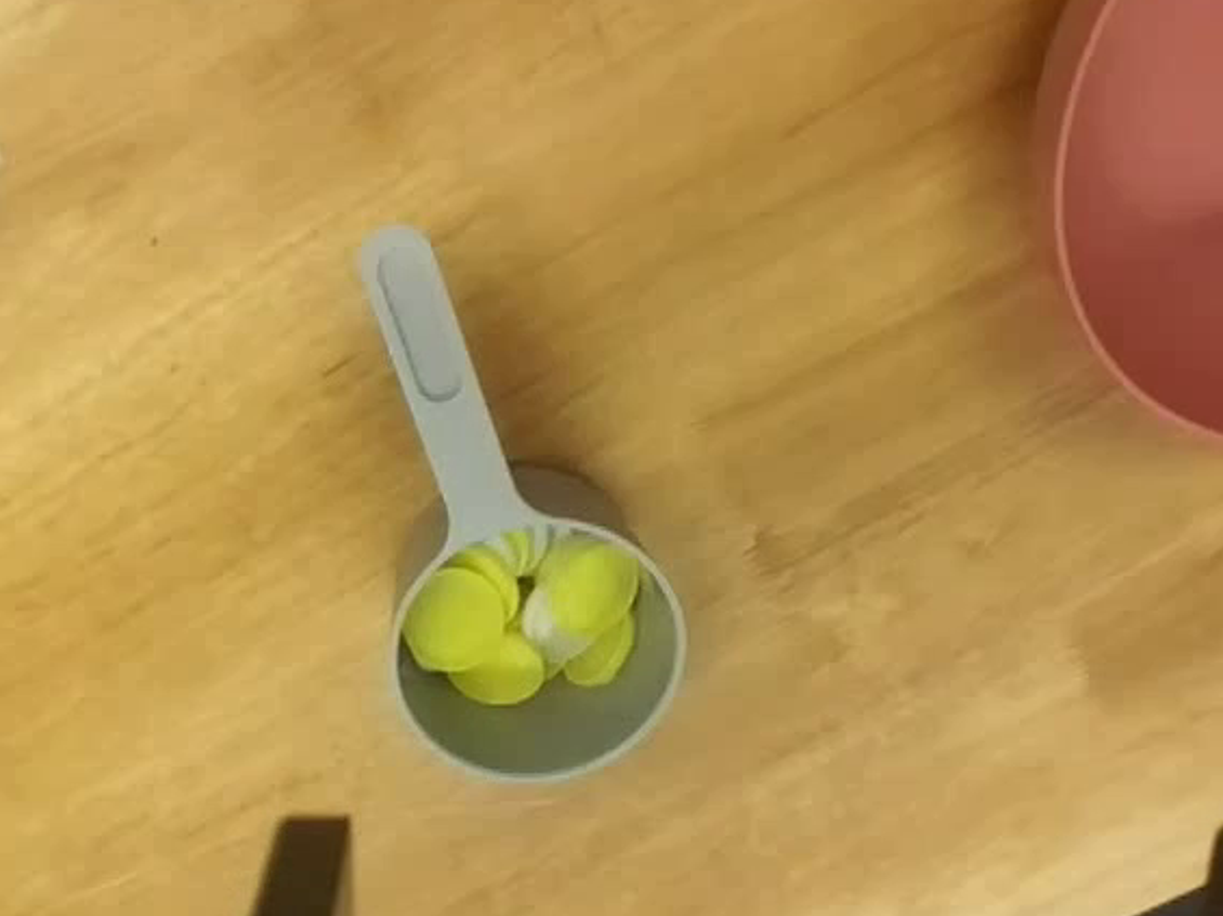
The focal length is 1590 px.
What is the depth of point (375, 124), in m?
0.435
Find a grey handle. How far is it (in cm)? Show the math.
Location: (403, 276)
Edges: (377, 230), (494, 535)
Apparent size = sqrt((494 - 377)**2 + (535 - 230)**2) = 327 px
True size ~ 8.6 cm
Depth = focal length * true size / apparent size = 1590 * 8.6 / 327 = 41.8 cm
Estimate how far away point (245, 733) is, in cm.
53.4
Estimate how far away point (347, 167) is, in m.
0.440
